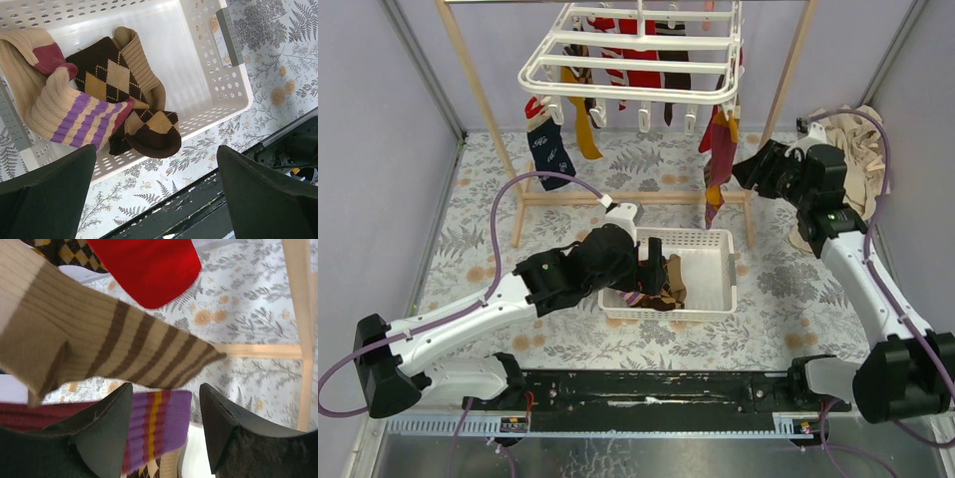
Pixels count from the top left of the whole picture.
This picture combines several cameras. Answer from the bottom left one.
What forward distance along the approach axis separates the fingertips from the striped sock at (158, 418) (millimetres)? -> 21 mm
